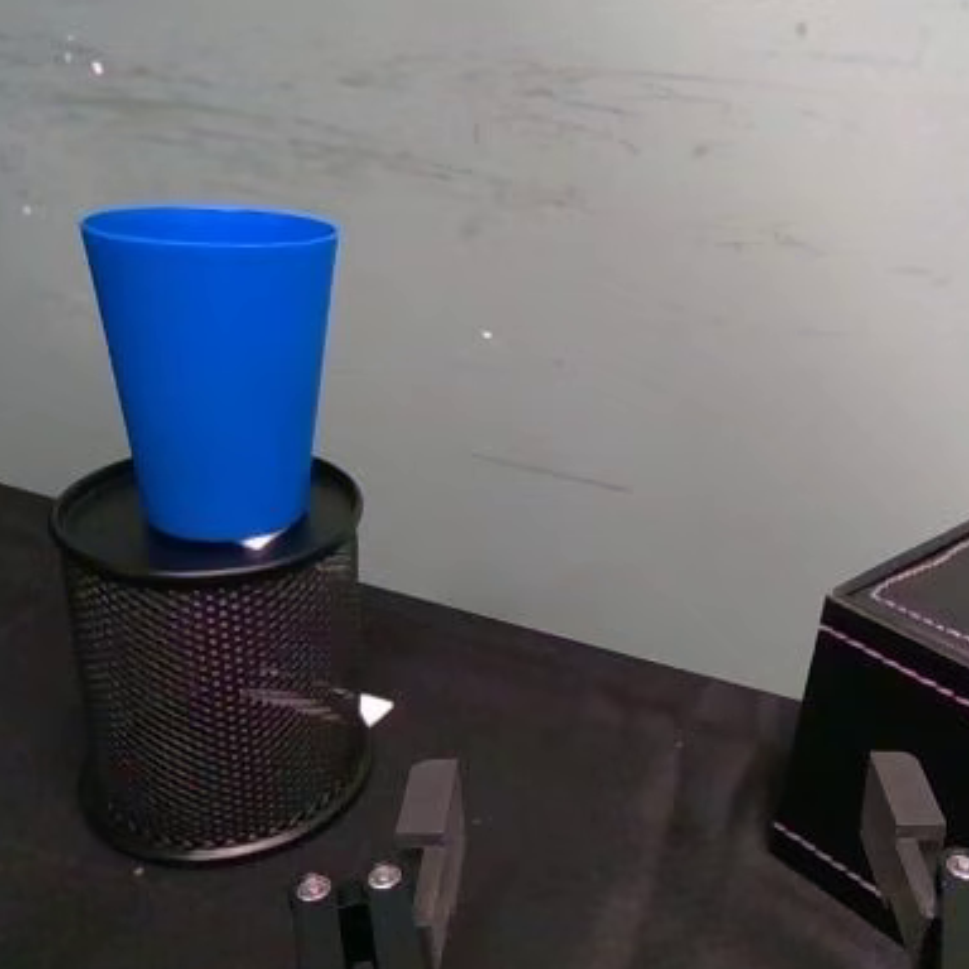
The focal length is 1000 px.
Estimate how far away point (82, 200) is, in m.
0.75
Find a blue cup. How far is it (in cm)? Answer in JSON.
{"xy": [215, 296], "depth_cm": 23.4}
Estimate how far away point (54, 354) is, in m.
0.81
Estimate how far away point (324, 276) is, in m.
0.25
